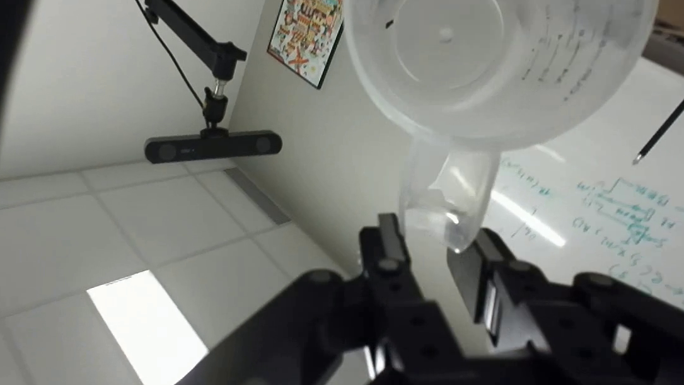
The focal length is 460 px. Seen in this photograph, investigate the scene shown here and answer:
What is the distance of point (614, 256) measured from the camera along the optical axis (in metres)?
2.320

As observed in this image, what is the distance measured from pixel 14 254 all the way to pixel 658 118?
3.273 metres

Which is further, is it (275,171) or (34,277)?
(275,171)

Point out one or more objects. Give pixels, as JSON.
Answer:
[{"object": "cup", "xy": [451, 33]}]

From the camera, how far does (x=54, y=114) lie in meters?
2.655

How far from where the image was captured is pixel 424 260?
3.451 metres

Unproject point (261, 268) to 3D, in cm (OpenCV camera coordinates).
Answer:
(-54.6, 51.5, 314.6)

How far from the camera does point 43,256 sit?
2.500 metres

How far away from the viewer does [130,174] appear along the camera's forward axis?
3232mm

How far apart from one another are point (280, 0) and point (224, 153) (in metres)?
2.830

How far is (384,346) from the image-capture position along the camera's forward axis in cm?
10.2

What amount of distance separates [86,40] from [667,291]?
10.464 feet

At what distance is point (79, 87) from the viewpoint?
8.632 feet

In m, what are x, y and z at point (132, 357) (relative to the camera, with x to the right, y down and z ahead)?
(-1.055, 0.831, 2.319)

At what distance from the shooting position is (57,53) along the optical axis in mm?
2425

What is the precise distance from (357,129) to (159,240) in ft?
4.835

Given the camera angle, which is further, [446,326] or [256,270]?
[256,270]

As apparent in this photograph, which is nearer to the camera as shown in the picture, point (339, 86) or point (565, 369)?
point (565, 369)
